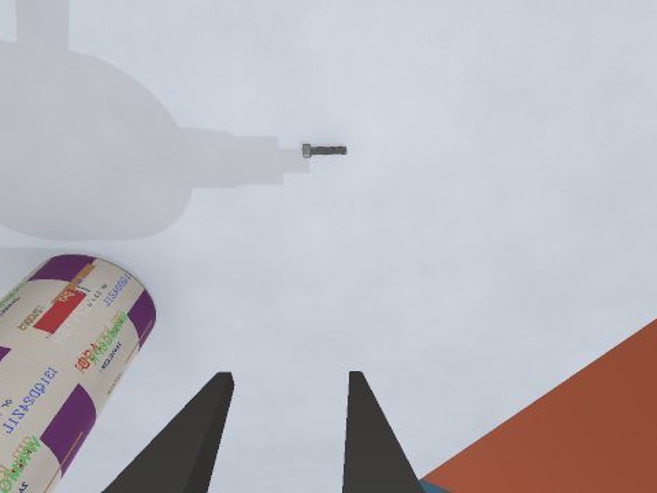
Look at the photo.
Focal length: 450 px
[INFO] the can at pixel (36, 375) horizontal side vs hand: left
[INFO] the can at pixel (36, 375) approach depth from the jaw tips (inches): 1.7
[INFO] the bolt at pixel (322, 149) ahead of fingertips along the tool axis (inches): 4.5
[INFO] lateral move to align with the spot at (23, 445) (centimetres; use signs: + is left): +10.5
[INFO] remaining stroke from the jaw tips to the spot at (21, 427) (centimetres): 2.5
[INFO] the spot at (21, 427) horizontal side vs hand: left
